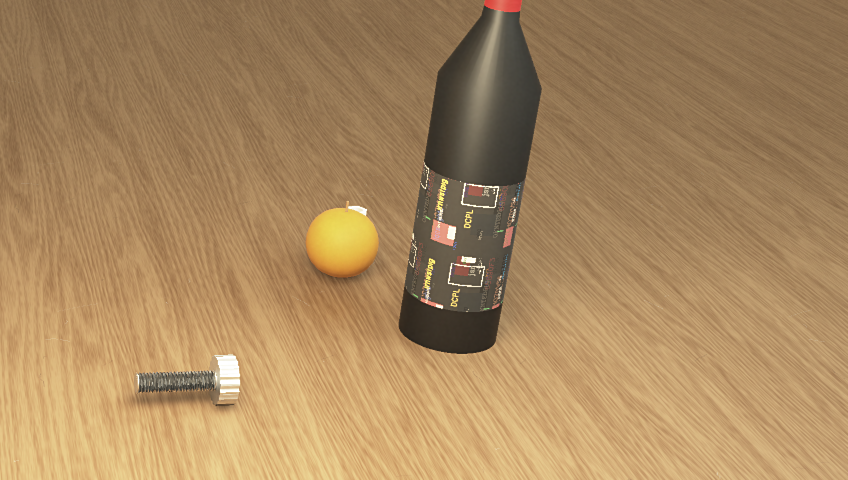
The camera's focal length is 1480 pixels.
Determine the distance from the bottle at 471,186 to the bolt at 212,380. Roughly is fine. 0.3 m
In this image, is the bottle at 471,186 over 3 m away from the camera? no
Estimate the camera's range to the bolt at 212,380. Roughly is fine. 1.1 m
distance camera the spot at pixel 450,64
Roughly is fine. 1.2 m
Is the spot at pixel 816,74 or is the spot at pixel 409,320 the farther one from the camera? the spot at pixel 816,74
Please tell me the depth of the spot at pixel 546,103 as seen from the camera. Roughly is fine. 2.1 m
Find out if the spot at pixel 462,332 is farther than 0.9 m from the camera yes
Give me the depth of the spot at pixel 33,335. Roughly is fine. 1.2 m
